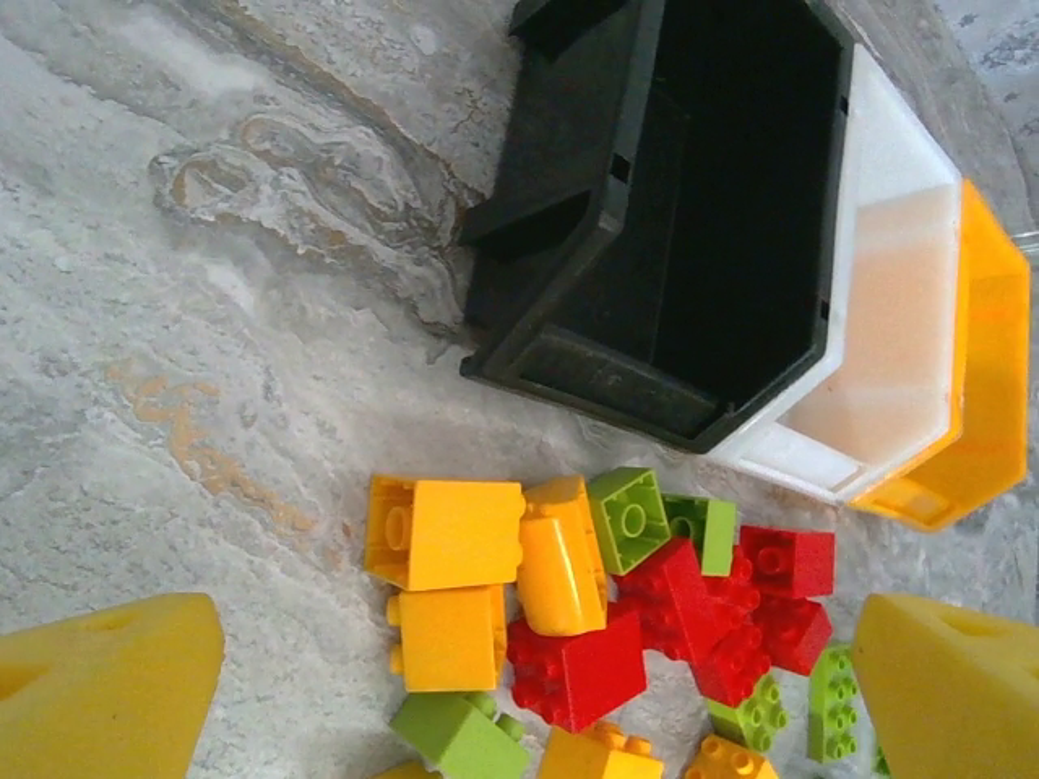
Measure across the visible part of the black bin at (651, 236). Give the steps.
Real size ≈ 13.4 cm
Edge pixels: (485, 202), (831, 233)
Size in the image = √((831 - 485)² + (233 - 202)²) = 347 px
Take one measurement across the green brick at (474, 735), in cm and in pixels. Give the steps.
Real size ≈ 3.9 cm
Edge pixels: (400, 735), (521, 735)
Size in the image = 521 - 400 = 121 px
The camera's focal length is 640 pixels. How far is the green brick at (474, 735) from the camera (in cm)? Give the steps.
Depth = focal length × real size / size in the image = 640 × 3.9 / 121 = 20.6 cm
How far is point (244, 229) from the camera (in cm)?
18.7
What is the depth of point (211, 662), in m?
0.092
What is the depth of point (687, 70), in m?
0.285
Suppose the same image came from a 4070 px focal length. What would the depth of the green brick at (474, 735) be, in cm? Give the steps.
Depth = focal length × real size / size in the image = 4070 × 3.9 / 121 = 131.2 cm
